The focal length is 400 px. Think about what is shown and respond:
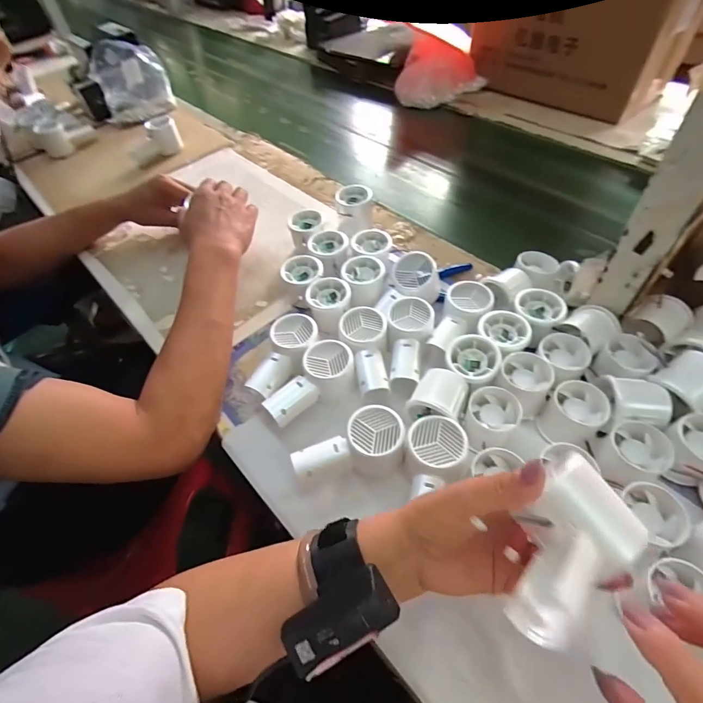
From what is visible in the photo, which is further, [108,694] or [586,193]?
[586,193]

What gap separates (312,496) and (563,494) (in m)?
0.242

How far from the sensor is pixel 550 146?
0.834 meters

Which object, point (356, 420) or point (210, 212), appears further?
point (210, 212)

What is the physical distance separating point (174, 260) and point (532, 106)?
836mm

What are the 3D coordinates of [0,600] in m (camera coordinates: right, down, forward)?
(-0.438, 0.312, 0.500)

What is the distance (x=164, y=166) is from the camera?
0.862 m

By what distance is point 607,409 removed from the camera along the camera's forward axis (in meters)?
0.391

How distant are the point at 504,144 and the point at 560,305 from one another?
1.863 feet

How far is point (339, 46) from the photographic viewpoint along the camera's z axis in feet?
3.607

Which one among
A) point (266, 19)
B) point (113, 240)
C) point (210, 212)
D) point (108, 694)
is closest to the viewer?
point (108, 694)

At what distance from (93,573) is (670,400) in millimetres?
785

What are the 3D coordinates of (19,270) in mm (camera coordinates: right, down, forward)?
(-597, -146, 720)

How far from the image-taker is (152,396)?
0.411m

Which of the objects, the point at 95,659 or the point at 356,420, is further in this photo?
the point at 356,420

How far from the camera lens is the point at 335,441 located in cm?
39.6

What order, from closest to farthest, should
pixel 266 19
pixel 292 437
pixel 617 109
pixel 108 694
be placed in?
1. pixel 108 694
2. pixel 292 437
3. pixel 617 109
4. pixel 266 19

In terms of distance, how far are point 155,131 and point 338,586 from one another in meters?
0.928

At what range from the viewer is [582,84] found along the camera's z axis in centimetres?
82.7

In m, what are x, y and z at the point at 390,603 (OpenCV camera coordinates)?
(0.024, 0.150, 0.239)

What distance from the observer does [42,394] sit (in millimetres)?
337

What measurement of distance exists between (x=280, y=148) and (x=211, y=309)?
0.542m

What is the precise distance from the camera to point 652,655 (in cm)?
17.2
